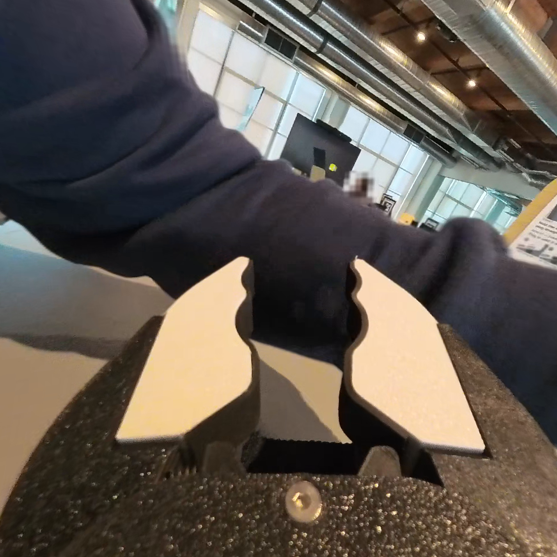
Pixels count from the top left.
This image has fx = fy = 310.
3D dist pixel <500, 378> to pixel <315, 206>	13.0 cm
viewer distance to pixel <16, 362>	21.8 cm
pixel <500, 378> camera distance	13.8 cm
depth to pixel <486, 424>	6.3 cm
